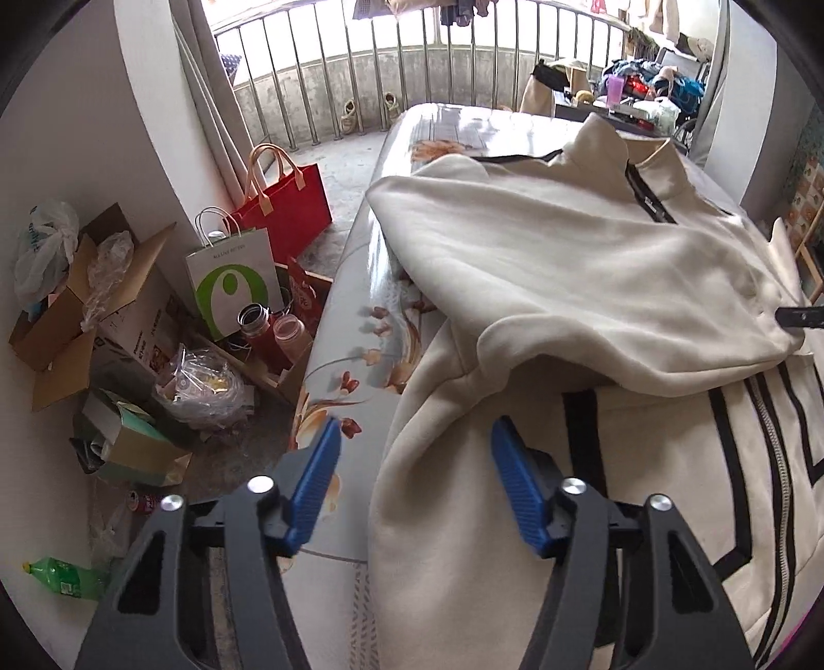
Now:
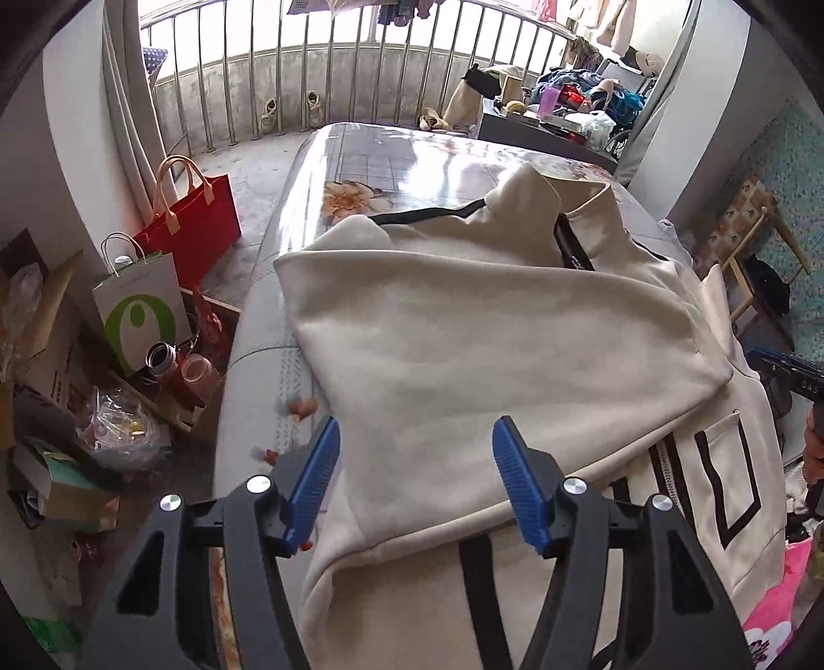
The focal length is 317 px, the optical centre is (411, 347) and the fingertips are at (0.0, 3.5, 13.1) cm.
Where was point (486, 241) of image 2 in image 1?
[566, 180]
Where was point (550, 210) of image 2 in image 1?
[619, 156]
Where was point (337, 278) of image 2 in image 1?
[433, 202]
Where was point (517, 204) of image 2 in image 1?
[589, 145]
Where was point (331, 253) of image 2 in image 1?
[428, 179]
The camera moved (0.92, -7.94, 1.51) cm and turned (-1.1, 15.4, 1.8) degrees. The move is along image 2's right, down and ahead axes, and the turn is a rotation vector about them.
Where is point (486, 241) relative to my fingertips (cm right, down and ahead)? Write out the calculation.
In image 1: (566, 180)
Lens distortion: too large to triangulate
Estimated depth ≈ 26.6 cm
Right of the camera ≈ 6.6 cm
Down from the camera ≈ -9.4 cm
From the fingertips = (right, down, depth) - fingertips = (6.6, -9.4, 26.6) - (0.0, 3.5, 13.1) = (6.6, -12.9, 13.5) cm
Is that point where the fingertips would close? no
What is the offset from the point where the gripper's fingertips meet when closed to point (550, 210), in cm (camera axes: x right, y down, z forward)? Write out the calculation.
In image 1: (619, 156)
Lens distortion: too large to triangulate
Estimated depth ≈ 25.1 cm
Right of the camera ≈ 12.7 cm
Down from the camera ≈ -12.5 cm
From the fingertips = (right, down, depth) - fingertips = (12.7, -12.5, 25.1) - (0.0, 3.5, 13.1) = (12.7, -16.0, 12.0) cm
Is that point where the fingertips would close? no
